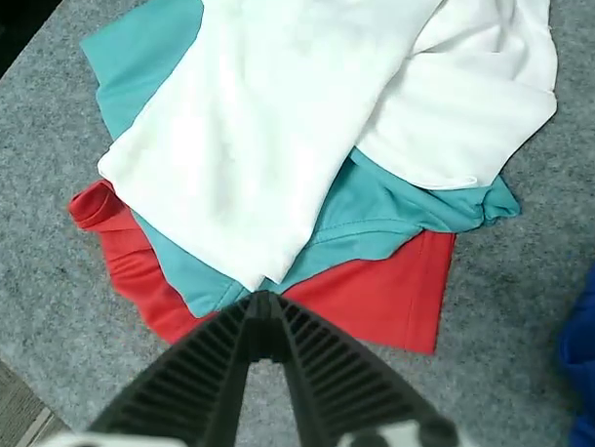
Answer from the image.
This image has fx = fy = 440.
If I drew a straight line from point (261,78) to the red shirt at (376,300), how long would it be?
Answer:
0.158 m
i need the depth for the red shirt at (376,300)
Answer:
0.280 m
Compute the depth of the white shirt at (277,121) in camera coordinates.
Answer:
0.277 m
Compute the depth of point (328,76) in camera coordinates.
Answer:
0.268 m
